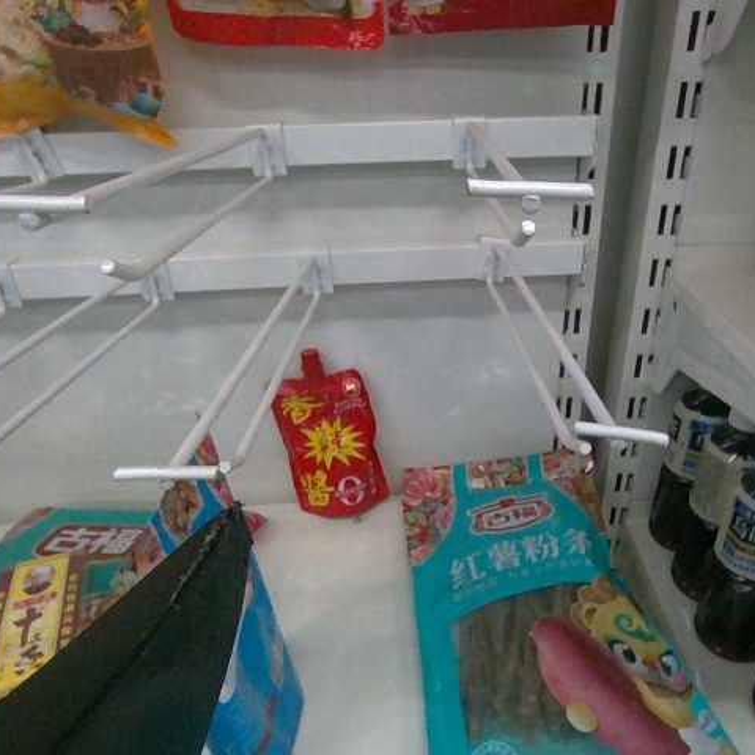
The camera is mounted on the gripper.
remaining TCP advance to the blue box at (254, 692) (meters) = 0.17
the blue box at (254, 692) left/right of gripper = left
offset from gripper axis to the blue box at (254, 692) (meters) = left by 0.13, down by 0.29
